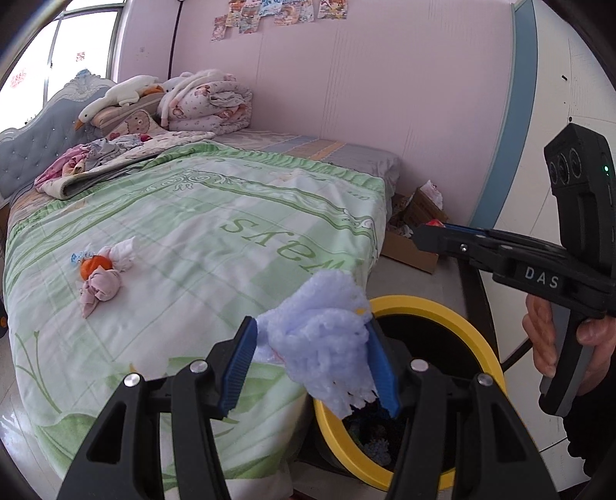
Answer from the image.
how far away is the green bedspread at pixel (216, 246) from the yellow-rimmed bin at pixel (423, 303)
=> 33.2 centimetres
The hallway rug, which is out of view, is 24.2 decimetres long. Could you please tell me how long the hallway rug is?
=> 24.2 decimetres
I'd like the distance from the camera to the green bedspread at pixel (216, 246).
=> 35.3 centimetres
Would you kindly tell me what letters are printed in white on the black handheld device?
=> DAS
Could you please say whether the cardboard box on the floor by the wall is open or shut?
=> Open
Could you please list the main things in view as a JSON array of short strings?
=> ["bed", "bedspread", "headboard", "folded bedding", "plush toy", "window", "cardboard box", "round bin", "crumpled pale item", "black gripper", "hand holding a black device"]
